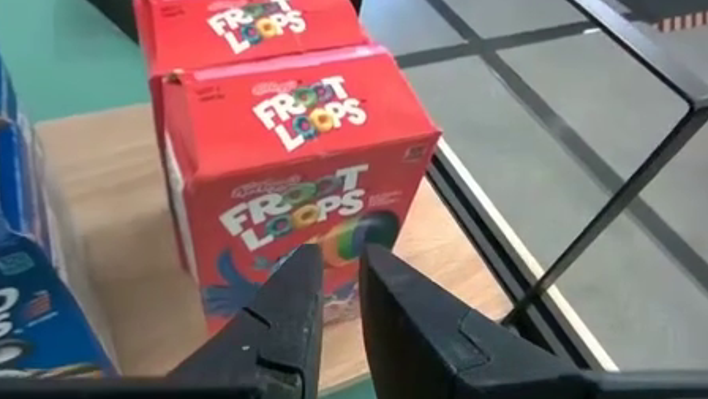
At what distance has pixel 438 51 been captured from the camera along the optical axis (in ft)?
6.140

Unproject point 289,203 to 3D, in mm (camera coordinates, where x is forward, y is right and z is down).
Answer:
(148, -19, 1)

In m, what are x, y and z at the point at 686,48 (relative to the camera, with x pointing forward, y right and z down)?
(2.151, 1.312, -0.601)

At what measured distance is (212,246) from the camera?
0.149 m

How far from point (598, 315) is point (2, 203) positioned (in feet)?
4.639

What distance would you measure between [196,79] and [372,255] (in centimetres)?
7.6

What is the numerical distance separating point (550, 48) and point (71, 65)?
1.924 meters

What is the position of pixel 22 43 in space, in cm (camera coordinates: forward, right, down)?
(37.7, -26.1, -12.3)

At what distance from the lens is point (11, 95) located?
147 mm

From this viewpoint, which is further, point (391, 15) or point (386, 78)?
point (391, 15)

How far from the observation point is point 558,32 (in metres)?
2.062

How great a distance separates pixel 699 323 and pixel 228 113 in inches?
60.65

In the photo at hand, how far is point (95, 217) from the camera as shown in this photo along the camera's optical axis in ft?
0.819

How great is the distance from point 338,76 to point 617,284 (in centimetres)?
143.2

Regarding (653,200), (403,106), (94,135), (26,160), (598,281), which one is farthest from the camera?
(653,200)

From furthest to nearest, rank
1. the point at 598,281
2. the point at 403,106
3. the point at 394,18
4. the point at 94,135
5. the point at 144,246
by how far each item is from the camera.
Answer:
the point at 394,18, the point at 598,281, the point at 94,135, the point at 144,246, the point at 403,106

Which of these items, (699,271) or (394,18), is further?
(394,18)

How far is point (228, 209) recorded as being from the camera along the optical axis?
138mm

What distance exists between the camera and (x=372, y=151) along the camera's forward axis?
0.142 metres

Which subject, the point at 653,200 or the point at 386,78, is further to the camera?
the point at 653,200

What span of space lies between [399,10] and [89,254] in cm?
194.9

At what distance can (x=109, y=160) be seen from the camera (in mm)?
271

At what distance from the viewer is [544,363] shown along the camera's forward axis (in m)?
0.063
